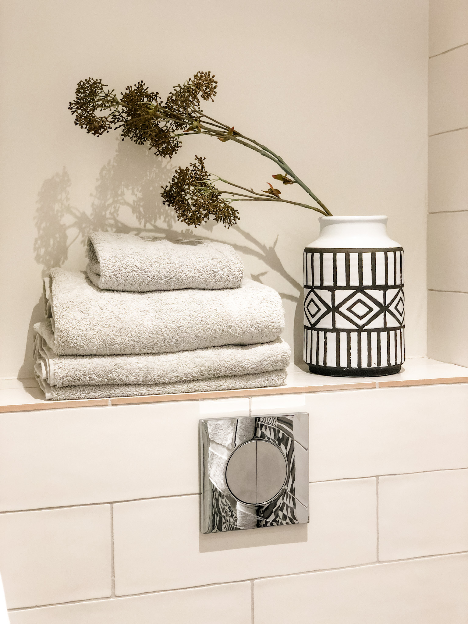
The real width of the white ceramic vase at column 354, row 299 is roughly 122mm.
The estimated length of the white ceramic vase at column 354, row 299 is 193mm.
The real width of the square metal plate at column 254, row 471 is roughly 147mm.
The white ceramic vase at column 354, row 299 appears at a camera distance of 1059mm.
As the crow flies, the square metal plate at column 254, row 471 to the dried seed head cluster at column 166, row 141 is 409mm.
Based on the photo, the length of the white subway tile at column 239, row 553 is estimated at 301mm.
